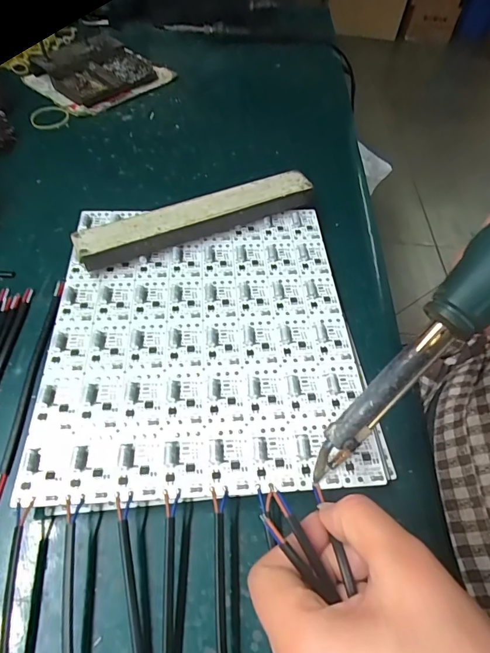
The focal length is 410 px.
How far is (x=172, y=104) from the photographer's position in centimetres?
50.6

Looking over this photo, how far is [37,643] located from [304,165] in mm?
761

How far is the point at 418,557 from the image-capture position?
6.54 inches

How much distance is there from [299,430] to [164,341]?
0.356ft

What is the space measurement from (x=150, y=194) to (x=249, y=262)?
14.7 cm

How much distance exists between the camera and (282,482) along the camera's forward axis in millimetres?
233

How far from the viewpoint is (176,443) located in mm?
242

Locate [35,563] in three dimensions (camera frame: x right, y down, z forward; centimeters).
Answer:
(-11.1, 12.5, 21.8)

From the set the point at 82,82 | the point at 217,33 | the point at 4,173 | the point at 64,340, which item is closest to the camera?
the point at 64,340

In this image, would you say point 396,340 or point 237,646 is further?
point 396,340

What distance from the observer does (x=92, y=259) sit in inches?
11.94

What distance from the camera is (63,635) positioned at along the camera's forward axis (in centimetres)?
20.0

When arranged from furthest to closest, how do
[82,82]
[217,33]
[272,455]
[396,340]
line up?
[217,33], [82,82], [396,340], [272,455]

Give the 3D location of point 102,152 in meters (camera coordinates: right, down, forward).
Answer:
(-0.152, -0.186, 0.438)

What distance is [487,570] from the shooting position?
0.828ft

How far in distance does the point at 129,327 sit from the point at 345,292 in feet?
0.559

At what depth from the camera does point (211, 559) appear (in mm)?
221

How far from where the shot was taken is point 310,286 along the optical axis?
0.319 m

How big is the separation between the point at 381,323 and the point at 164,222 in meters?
0.186

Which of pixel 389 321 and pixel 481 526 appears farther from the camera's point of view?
pixel 389 321

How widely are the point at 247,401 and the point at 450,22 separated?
8.380 feet

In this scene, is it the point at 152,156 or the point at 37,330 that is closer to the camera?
the point at 37,330

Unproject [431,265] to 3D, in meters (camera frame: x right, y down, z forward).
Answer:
(0.618, -0.202, 1.360)
